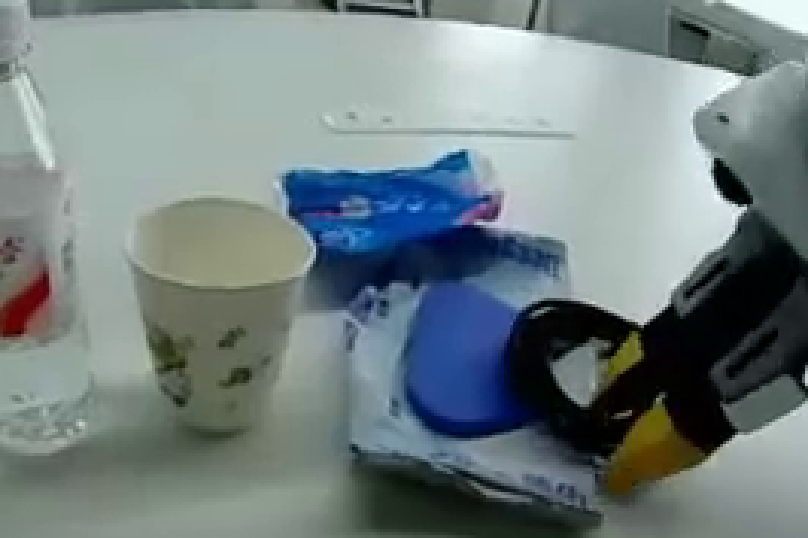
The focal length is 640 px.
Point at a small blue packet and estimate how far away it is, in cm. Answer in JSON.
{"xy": [378, 211], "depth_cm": 38.2}
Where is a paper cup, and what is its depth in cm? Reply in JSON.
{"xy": [217, 262], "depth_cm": 26.6}
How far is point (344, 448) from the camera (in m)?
0.270
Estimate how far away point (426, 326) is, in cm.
32.9
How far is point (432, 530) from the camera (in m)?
0.243
